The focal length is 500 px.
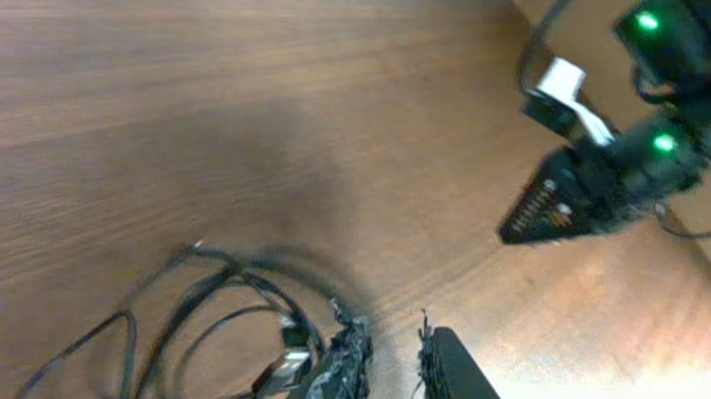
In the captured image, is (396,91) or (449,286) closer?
(449,286)

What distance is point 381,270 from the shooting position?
496 mm

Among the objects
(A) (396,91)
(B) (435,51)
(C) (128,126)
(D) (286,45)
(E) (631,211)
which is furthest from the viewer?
(B) (435,51)

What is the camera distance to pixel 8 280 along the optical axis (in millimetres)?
352

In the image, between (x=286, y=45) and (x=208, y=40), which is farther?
(x=286, y=45)

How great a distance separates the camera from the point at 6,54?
1.409 feet

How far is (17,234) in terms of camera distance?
368mm

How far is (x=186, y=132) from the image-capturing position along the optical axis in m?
0.472

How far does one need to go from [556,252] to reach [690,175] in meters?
0.332

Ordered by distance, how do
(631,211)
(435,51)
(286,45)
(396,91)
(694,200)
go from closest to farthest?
(631,211) < (286,45) < (396,91) < (435,51) < (694,200)

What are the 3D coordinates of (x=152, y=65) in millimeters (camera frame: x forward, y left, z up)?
(491, 192, 129)

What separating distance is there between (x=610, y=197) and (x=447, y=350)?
0.301 meters

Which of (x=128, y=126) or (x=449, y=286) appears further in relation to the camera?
(x=449, y=286)

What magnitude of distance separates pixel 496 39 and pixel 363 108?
1.316 feet

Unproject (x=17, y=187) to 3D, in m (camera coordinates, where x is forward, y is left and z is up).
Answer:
(0.383, 0.241, 0.009)

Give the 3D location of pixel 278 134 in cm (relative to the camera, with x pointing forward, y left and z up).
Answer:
(52.1, 7.7, 6.7)

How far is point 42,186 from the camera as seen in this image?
39.1 centimetres

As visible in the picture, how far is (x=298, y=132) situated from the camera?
1.754 feet

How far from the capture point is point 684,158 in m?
0.317

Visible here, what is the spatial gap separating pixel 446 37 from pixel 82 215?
1.933 ft

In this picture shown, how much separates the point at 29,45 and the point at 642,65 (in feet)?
1.611

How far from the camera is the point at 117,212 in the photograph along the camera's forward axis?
0.407 meters

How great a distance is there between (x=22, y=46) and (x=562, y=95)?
449 millimetres
